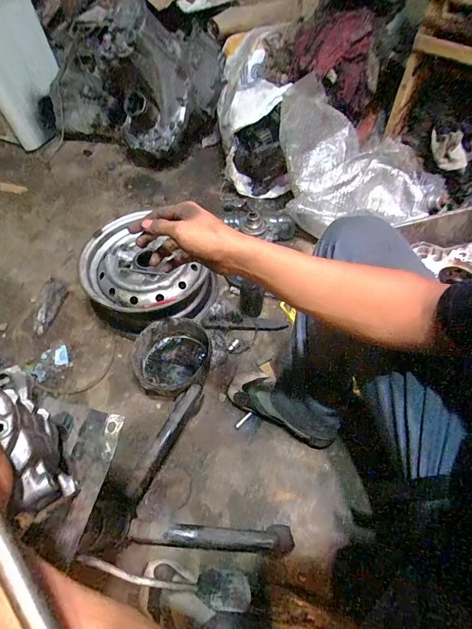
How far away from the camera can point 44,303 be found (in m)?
1.016

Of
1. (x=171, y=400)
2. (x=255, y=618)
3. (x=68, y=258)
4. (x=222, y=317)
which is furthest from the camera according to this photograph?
(x=68, y=258)

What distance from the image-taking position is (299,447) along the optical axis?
31.43 inches

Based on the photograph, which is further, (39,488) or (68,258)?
(68,258)

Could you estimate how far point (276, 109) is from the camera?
1.068m

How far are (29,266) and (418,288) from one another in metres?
1.141

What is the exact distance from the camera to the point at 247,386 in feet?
2.796

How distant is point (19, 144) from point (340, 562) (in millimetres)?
1739

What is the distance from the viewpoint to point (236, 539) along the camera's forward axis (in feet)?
2.119

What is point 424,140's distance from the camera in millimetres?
1121

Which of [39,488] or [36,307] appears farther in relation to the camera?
[36,307]

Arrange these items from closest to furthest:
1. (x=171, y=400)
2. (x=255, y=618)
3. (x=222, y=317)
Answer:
1. (x=255, y=618)
2. (x=171, y=400)
3. (x=222, y=317)

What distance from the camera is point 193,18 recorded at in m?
1.205

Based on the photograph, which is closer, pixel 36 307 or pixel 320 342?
pixel 320 342

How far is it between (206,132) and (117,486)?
4.130 ft

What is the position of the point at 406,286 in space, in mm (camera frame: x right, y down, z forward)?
(199, -33, 410)

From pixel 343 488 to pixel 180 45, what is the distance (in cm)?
143.1

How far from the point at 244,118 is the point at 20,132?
0.921 metres

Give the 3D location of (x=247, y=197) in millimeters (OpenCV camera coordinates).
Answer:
(40, -411, 1234)

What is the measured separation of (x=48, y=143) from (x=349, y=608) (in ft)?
5.715

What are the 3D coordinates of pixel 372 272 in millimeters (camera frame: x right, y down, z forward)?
(165, -51, 423)

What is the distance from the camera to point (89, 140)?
55.82 inches

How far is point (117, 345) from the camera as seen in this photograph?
0.983m
